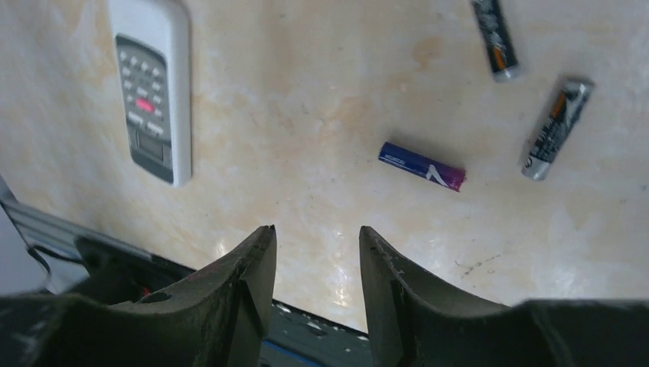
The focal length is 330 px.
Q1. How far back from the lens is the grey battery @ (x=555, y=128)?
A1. Roughly 13.0 centimetres

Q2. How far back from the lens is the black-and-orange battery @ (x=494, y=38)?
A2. Roughly 12.6 centimetres

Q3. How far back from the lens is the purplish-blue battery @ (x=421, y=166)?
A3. Roughly 16.4 centimetres

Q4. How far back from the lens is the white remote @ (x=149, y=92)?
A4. Roughly 21.7 centimetres

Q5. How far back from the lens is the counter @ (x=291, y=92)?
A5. Roughly 18.8 centimetres

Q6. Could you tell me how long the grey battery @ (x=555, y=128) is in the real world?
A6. Roughly 4.2 centimetres

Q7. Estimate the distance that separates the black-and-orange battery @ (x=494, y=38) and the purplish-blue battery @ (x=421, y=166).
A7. Roughly 6.3 centimetres

